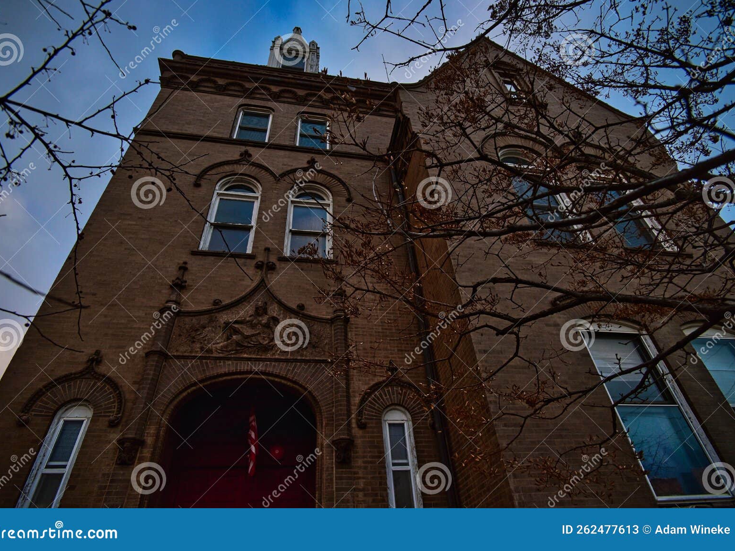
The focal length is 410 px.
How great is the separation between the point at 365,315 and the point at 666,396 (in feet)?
16.7

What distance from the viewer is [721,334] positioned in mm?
7298

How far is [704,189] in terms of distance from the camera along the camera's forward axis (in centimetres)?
457

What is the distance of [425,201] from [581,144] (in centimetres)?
359

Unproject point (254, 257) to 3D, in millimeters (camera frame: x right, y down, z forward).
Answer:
(-2322, -377, 8312)

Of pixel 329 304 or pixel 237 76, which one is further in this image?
pixel 237 76

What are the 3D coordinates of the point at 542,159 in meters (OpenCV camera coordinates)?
(2.29, -1.52, 5.34)

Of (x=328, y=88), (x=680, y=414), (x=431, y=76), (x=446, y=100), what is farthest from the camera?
(x=328, y=88)

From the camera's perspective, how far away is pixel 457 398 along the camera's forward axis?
6492mm

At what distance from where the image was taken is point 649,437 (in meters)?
5.99

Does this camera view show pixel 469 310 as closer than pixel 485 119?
Yes

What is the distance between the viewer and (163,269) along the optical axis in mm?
7884

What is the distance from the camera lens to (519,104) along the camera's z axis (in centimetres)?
680

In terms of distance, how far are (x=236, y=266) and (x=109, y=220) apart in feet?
9.50

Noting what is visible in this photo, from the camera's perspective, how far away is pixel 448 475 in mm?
6319

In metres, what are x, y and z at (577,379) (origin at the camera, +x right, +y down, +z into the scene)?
(3.19, 1.58, 6.21)

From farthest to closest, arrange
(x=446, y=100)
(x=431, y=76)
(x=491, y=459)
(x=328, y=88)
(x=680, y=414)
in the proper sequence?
1. (x=328, y=88)
2. (x=431, y=76)
3. (x=446, y=100)
4. (x=680, y=414)
5. (x=491, y=459)

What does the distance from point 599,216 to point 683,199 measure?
837 millimetres

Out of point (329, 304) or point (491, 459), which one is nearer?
point (491, 459)

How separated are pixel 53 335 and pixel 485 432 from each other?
7.00 meters

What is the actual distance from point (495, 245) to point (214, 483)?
21.4 feet

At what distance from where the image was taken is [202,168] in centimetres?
1002

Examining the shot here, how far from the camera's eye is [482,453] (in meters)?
5.18
